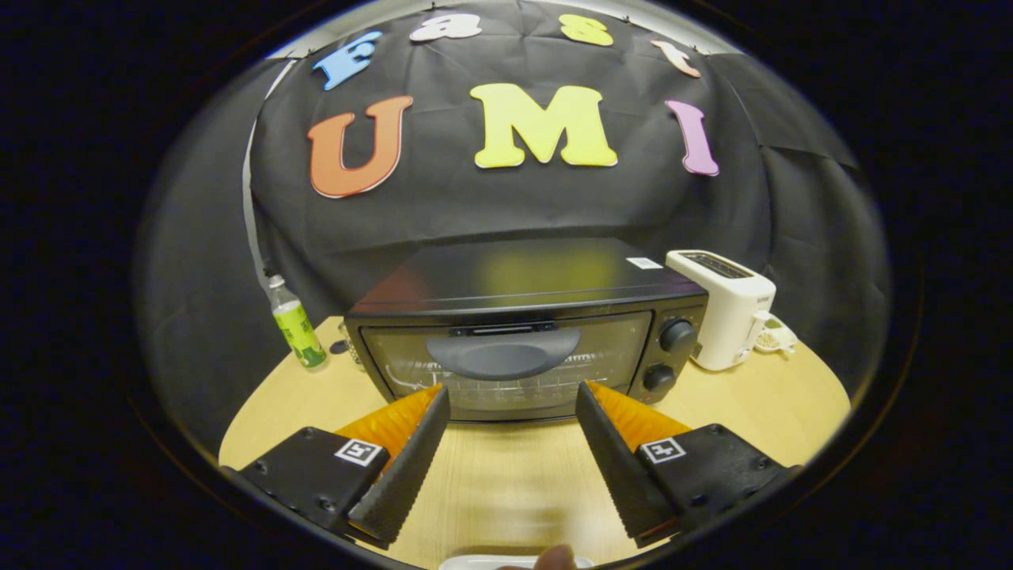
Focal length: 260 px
[request] What is the longest measurement of the curved handle (centimeters)? A rough figure will do. Write numbers in words.
[reply] Ten centimetres.
[request] Now find how far the curved handle located at (503, 354) is from the wooden table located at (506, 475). Measure in centimeters. A rough figure will do. Write numbers in words.
[reply] Eighteen centimetres.
